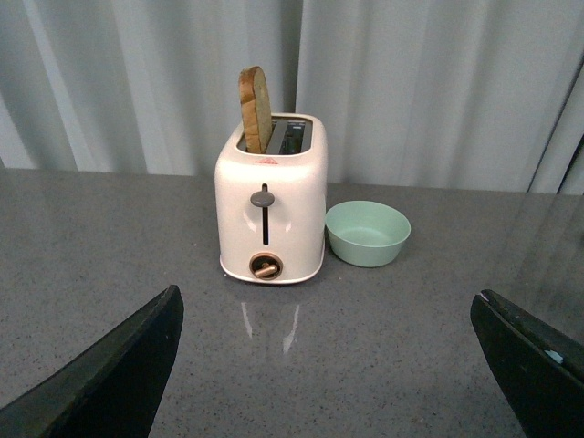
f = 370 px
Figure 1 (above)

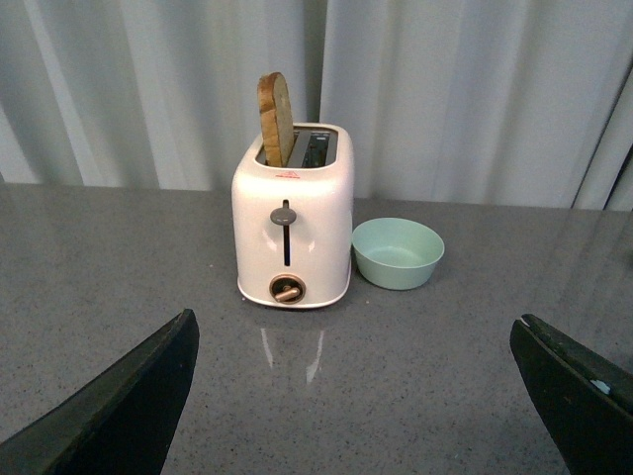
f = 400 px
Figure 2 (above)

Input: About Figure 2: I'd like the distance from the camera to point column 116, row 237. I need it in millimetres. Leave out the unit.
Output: 605
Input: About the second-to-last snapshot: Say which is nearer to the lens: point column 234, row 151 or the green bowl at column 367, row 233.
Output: point column 234, row 151
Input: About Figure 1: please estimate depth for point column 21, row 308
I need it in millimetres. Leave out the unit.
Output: 425
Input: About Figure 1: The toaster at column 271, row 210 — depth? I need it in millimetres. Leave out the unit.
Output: 388
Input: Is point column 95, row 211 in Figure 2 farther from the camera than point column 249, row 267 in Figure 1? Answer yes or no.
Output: Yes
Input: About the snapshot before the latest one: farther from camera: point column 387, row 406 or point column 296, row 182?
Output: point column 296, row 182
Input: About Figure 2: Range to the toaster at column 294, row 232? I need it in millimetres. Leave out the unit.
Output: 389
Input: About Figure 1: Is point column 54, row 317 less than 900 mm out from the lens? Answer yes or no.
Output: Yes
